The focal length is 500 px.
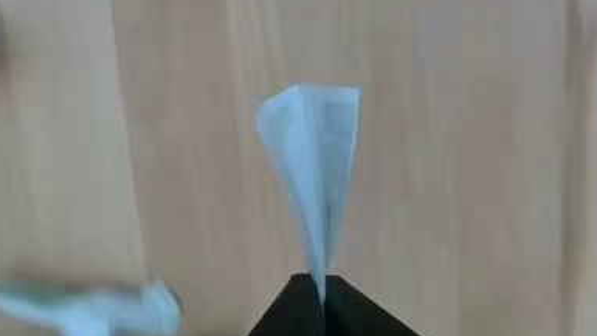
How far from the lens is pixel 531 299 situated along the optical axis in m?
0.221

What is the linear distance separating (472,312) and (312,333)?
0.168 meters

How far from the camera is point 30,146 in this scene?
0.205 metres

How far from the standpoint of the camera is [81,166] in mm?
207

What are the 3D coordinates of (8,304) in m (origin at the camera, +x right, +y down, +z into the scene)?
(-0.130, 0.061, 0.213)

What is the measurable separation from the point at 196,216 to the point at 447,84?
116 mm

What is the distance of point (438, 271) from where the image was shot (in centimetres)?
21.8

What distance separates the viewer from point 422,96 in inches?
8.17

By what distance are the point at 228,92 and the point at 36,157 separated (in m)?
0.086

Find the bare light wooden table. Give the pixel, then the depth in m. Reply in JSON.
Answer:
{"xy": [496, 154], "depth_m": 0.212}

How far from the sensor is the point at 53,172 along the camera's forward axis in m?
0.207

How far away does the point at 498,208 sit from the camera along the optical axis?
0.705 feet

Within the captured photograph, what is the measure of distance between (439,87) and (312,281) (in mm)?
132

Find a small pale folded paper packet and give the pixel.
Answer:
(314, 171)

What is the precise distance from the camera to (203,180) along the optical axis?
20.9 centimetres

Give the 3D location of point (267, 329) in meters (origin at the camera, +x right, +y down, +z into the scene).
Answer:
(-0.005, 0.025, 0.076)
